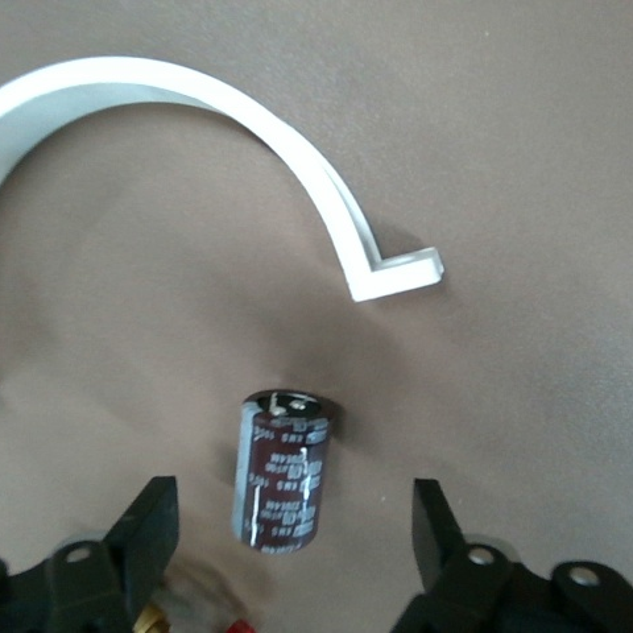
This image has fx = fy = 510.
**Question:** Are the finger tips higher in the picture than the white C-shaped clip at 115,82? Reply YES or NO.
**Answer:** NO

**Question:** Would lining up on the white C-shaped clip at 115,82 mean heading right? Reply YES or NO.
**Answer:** NO

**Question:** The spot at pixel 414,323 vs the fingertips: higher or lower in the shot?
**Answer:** higher

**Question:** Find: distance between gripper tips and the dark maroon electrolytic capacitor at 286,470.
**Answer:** 1.7cm

